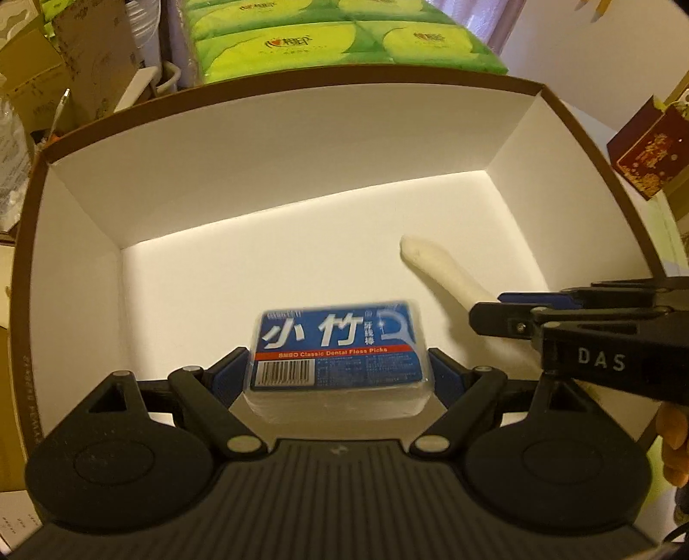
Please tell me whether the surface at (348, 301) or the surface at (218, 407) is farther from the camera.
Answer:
the surface at (348, 301)
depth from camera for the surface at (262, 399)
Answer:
about 0.128 m
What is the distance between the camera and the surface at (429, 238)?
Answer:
about 0.250 m
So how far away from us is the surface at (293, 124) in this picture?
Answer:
about 0.169 m
